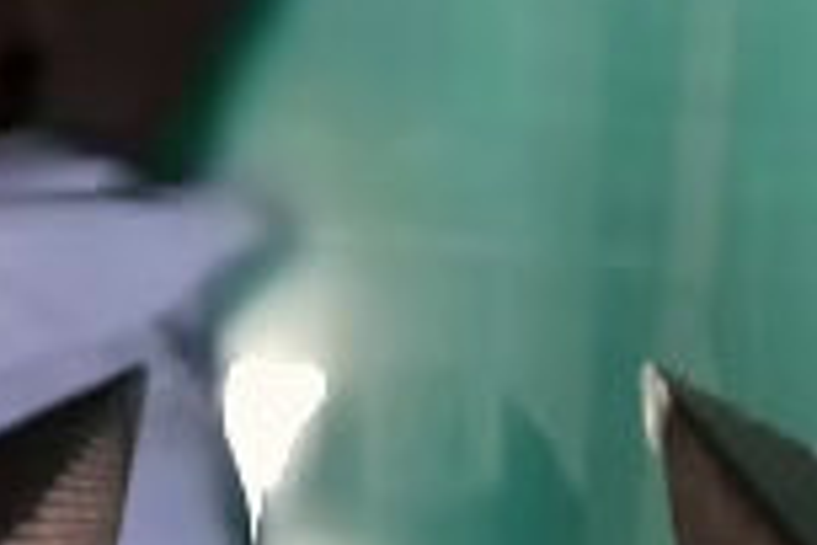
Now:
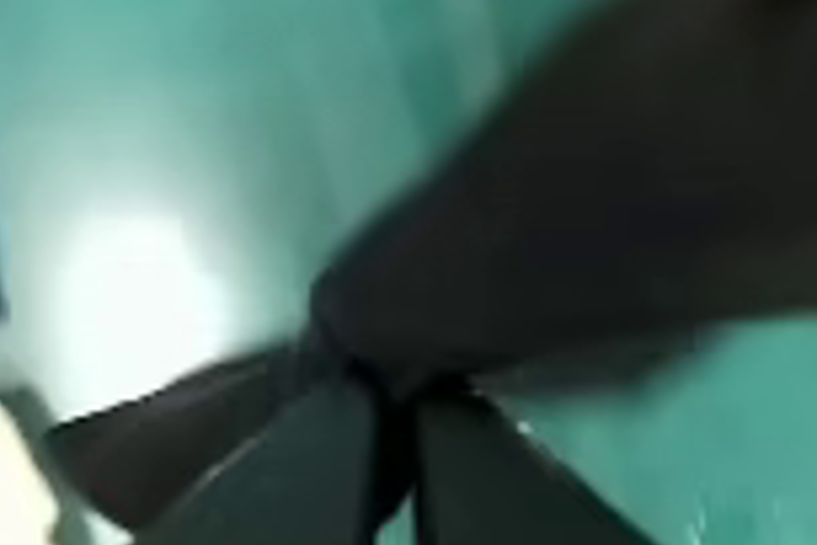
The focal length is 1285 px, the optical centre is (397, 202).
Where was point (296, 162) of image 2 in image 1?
out of view
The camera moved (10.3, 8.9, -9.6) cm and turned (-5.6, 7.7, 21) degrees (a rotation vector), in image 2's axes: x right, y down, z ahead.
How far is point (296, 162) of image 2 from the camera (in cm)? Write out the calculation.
In image 1: out of view, so can't triangulate
Estimated depth ≈ 39.1 cm
